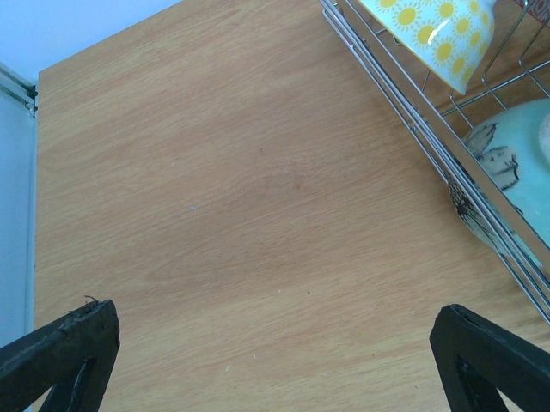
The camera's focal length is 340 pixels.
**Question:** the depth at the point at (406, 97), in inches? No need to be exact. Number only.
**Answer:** 9

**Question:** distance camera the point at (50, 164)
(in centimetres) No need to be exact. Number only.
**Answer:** 43

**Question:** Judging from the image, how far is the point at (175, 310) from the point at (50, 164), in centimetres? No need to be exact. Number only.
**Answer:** 27

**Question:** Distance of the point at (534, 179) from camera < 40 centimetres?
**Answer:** yep

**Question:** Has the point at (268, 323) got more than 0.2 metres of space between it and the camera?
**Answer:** yep

